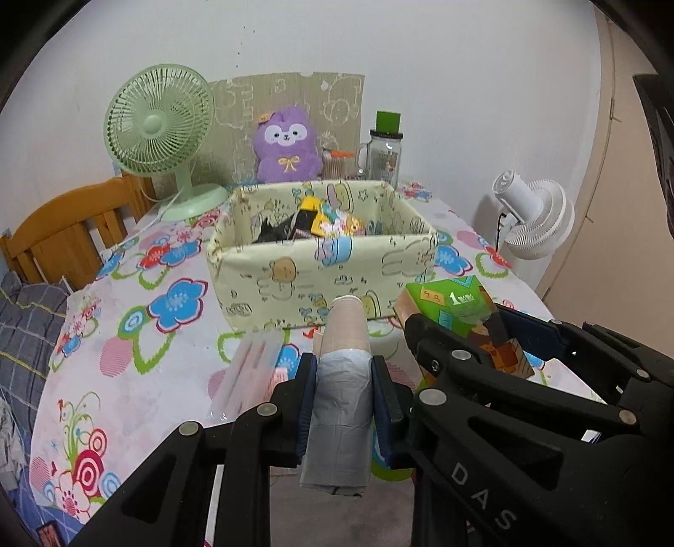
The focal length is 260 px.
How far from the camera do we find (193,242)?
0.375 m

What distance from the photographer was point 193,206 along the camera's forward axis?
0.444 m

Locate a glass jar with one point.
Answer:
(386, 145)

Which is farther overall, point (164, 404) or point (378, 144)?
point (378, 144)

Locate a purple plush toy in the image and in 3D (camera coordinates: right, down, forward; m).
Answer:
(287, 145), at (-0.108, -0.305, 0.461)

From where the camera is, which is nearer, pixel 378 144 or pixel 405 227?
pixel 405 227

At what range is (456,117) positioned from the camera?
554 millimetres

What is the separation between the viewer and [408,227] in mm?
251

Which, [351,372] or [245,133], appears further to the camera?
[245,133]

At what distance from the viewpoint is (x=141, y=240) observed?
1.252ft

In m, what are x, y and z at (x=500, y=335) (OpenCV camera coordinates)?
(0.082, 0.021, 0.113)

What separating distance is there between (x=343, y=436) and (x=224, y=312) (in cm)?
17.2

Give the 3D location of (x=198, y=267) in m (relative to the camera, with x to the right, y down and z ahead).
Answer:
(-0.199, -0.037, 0.325)

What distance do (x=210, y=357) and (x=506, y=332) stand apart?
241 mm

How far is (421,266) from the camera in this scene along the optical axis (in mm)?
224

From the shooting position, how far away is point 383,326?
260 mm

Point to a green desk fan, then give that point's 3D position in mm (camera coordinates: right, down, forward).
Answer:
(162, 131), at (-290, -268, 285)

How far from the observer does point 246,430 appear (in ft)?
0.208

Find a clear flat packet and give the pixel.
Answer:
[253,375]

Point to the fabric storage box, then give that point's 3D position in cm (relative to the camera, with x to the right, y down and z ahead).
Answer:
(295,278), at (-3.5, -1.3, 20.1)

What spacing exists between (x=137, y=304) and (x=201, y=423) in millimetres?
202

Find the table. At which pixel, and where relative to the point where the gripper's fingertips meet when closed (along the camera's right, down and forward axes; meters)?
(139, 337), offset (-0.228, 0.014, 0.097)
